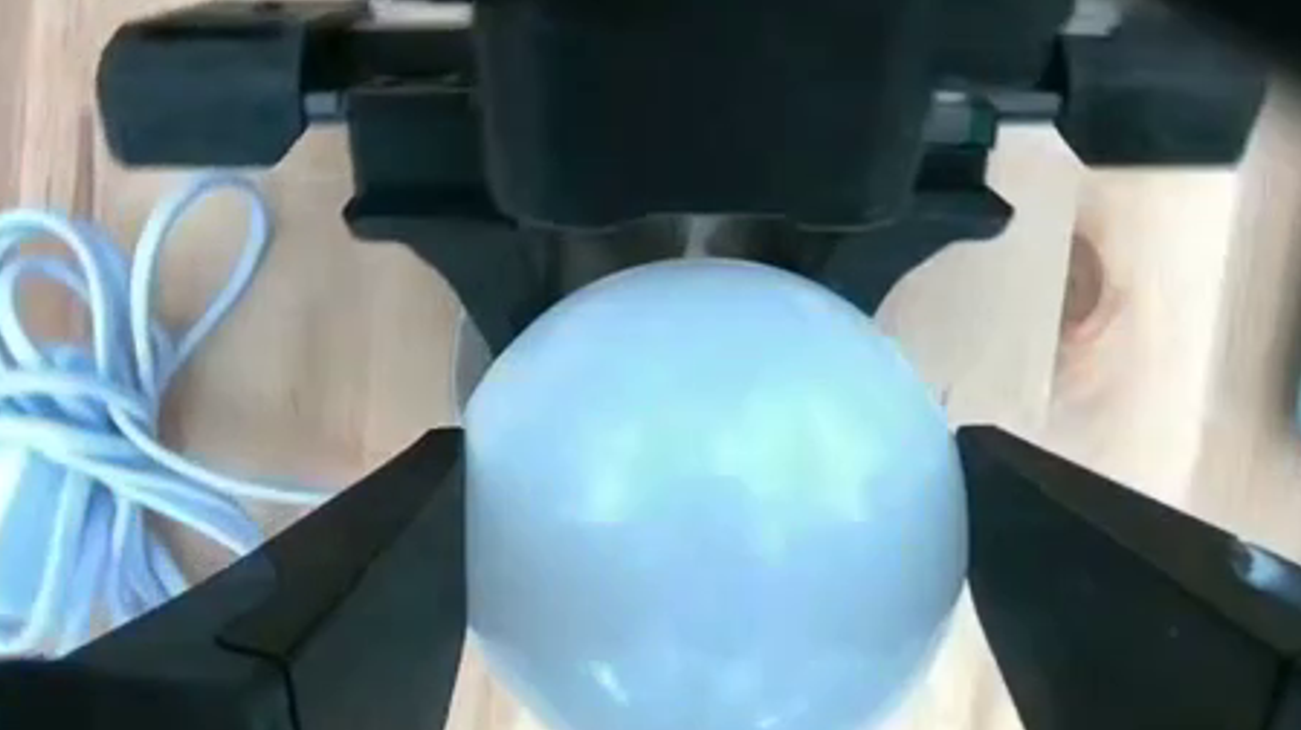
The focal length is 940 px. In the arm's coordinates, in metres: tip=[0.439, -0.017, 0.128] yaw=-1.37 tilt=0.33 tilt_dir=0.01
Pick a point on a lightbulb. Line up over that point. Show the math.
Lightbulb: at (717, 488)
Where the gripper would land: (721, 467)
Offset right in the image ≈ -0.003 m
Offset up in the image ≈ 0.001 m
Image right, in the arm's axes = (cos(yaw), sin(yaw)) = (cos(-1.37), sin(-1.37)) = (0.199, -0.980)
Image up, in the arm's axes = (-sin(yaw), cos(yaw)) = (0.980, 0.199)
Move = offset right × image right + offset up × image up = -0.003 × (0.199, -0.980) + 0.001 × (0.980, 0.199) = (0.000, 0.003) m
New position = tip + move = (0.439, -0.017) + (0.000, 0.003) = (0.439, -0.014) m
Distance to move = √(0.000² + 0.003²) = 0.003 m
Already lined up (within 0.02 m)? 0.003 < 0.02, so yes
